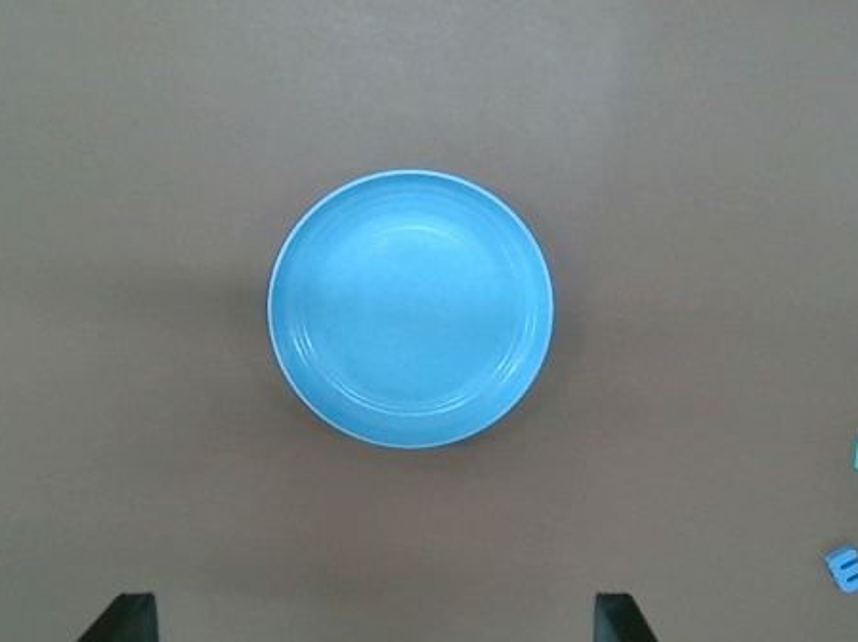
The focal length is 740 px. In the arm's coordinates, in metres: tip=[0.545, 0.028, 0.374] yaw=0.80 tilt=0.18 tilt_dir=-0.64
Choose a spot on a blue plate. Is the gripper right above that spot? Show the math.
Blue plate: pixel (411, 297)
Going straight down, the gripper lands at: (397, 279)
Error right in the picture ~ 0.010 m
Error up in the picture ~ -0.013 m
Picture right, in the arm's axes = (cos(yaw), sin(yaw)) = (cos(0.80), sin(0.80)) = (0.697, 0.717)
Picture up, in the arm's axes = (-sin(yaw), cos(yaw)) = (-0.717, 0.697)
Move = error right * picture right + error up * picture up = 0.010 * (0.697, 0.717) + (-0.013) * (-0.717, 0.697) = (0.016, -0.002) m
New position = tip + move = (0.545, 0.028) + (0.016, -0.002) = (0.561, 0.026) m
Length of the move = sqrt(0.016**2 + (-0.002)**2) = 0.016 m
Lined up (within 0.02 m)? 0.016 < 0.02, so yes
